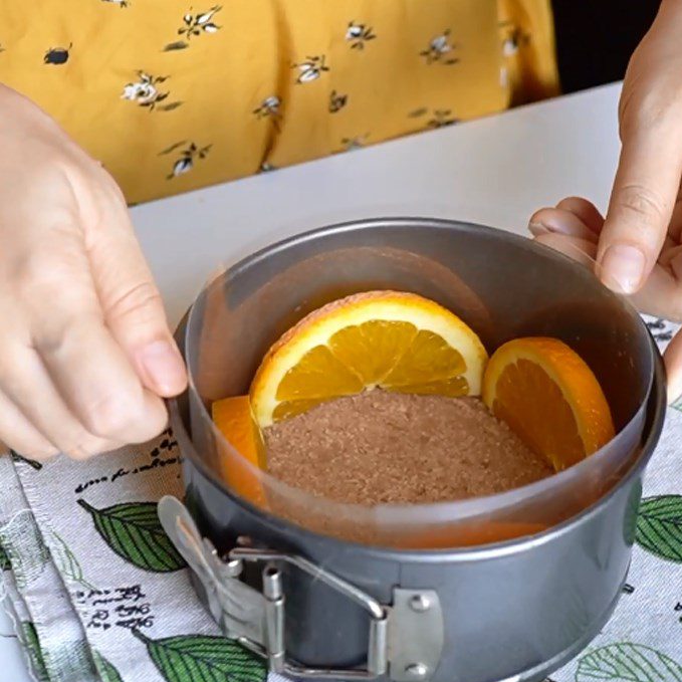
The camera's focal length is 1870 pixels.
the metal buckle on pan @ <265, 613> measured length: 89 mm
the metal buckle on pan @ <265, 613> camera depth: 541 mm
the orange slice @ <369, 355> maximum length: 75 mm
